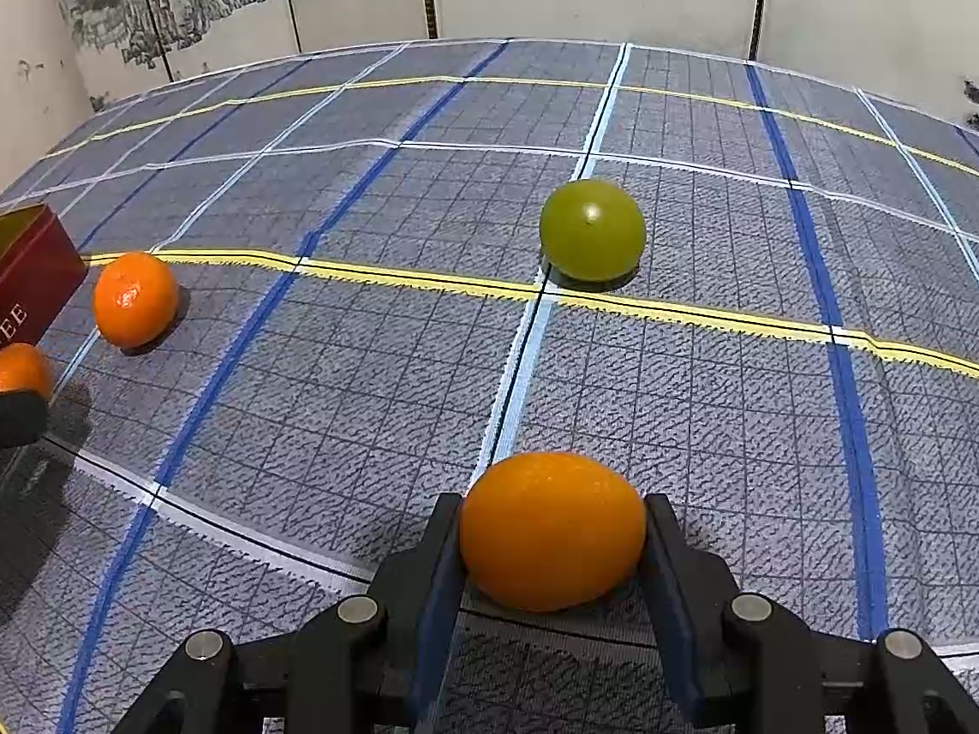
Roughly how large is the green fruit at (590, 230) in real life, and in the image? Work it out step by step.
Real size: about 3.5 cm
Endpoints: (540, 230), (645, 230)
Size in the image = 645 - 540 = 105 px
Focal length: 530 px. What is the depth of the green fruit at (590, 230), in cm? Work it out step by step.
Depth = focal length * real size / size in the image = 530 * 3.5 / 105 = 17.7 cm
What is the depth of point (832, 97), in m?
0.333
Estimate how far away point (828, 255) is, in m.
0.197
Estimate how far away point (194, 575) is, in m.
0.116
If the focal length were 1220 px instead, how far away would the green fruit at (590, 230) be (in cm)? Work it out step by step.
Depth = focal length * real size / size in the image = 1220 * 3.5 / 105 = 40.7 cm
